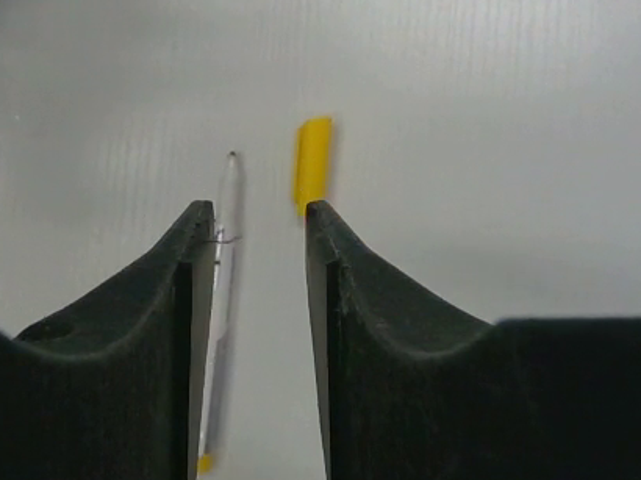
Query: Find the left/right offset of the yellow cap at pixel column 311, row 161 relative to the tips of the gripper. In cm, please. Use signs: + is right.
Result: +2.1
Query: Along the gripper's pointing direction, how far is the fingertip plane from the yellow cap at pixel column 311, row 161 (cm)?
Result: 7.2
